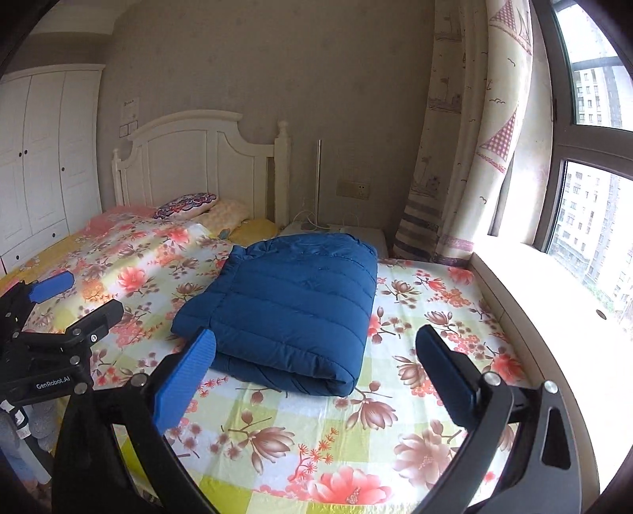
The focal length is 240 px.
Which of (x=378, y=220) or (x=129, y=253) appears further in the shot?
(x=378, y=220)

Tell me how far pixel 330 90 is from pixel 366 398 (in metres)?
1.315

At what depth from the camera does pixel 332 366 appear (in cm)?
24.4

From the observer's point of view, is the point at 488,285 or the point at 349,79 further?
the point at 349,79

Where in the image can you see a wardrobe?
(43,158)

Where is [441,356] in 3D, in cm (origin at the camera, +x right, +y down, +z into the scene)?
(5.0, 3.9, 8.3)

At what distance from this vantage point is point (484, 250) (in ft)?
1.937

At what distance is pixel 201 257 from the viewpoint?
1.986 feet

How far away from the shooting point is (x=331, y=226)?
1294 millimetres

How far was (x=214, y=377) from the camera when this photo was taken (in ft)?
0.959

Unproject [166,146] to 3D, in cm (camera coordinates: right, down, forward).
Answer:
(-99.3, -75.9, 127.2)

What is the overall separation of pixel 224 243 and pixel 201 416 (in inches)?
21.06

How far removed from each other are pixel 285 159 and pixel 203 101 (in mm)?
711

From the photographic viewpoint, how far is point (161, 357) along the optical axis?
1.002 feet

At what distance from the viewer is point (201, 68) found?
1062mm

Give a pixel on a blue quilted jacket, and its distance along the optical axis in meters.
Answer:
(289, 304), 0.301 meters

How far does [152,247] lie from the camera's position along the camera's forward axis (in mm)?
552

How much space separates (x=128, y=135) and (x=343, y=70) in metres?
1.678

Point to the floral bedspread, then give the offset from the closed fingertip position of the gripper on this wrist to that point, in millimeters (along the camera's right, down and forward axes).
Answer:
(435, 316), offset (236, 76, 304)

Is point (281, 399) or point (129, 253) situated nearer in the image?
point (281, 399)

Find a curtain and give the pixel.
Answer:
[455, 138]
